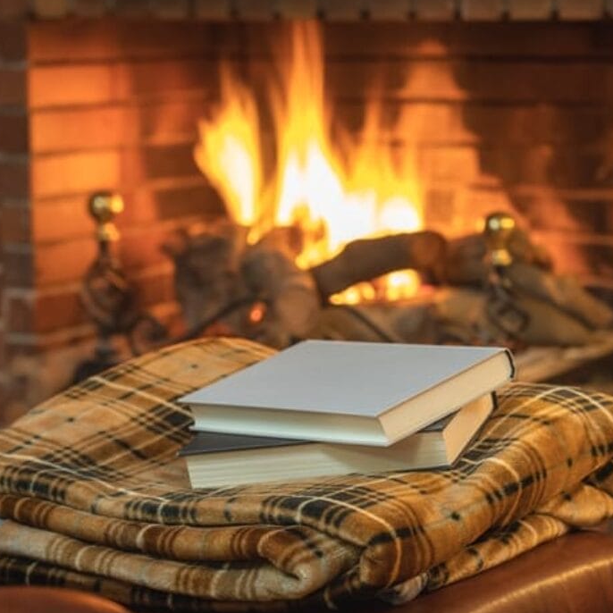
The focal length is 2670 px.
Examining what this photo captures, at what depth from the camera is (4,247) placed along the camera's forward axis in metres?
3.82

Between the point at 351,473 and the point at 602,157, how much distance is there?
220 centimetres

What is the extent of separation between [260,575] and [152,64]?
264cm

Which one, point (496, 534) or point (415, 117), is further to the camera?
point (415, 117)

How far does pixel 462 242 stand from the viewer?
3.77 meters

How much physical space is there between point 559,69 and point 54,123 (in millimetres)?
719

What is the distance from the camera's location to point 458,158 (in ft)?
12.7

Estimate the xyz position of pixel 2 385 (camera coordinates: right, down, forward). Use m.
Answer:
(-0.44, 0.11, 3.89)

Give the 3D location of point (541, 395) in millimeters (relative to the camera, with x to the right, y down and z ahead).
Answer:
(153, 58, 1740)

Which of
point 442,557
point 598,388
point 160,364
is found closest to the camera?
point 442,557

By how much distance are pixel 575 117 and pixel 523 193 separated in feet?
0.50

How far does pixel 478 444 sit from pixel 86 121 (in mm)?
2329

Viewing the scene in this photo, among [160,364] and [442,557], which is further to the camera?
[160,364]

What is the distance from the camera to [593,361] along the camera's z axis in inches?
141

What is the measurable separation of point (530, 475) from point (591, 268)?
2176 millimetres

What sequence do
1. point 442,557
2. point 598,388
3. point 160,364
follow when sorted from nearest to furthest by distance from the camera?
point 442,557 < point 160,364 < point 598,388

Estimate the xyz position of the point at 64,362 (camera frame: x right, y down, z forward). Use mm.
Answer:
(-346, 80, 3831)

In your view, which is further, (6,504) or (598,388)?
(598,388)

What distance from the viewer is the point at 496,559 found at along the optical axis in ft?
5.28

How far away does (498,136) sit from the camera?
383 cm

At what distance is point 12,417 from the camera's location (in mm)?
3865

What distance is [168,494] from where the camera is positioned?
1587 millimetres

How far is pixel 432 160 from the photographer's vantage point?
3913mm
